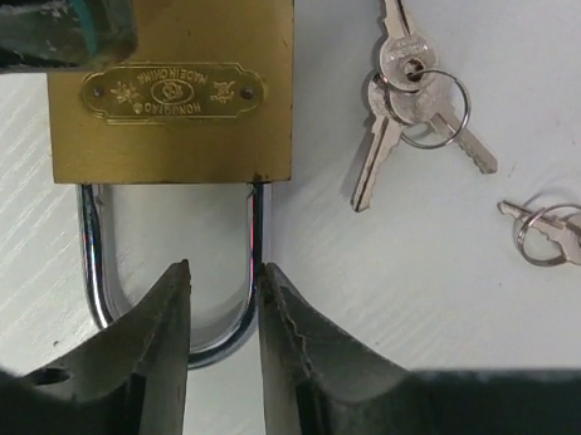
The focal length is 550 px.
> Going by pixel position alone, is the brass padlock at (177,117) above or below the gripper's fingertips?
above
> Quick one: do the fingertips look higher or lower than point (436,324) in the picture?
higher
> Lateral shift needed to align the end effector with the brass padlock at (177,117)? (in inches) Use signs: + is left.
0.5
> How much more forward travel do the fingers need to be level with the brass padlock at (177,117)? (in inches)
1.1
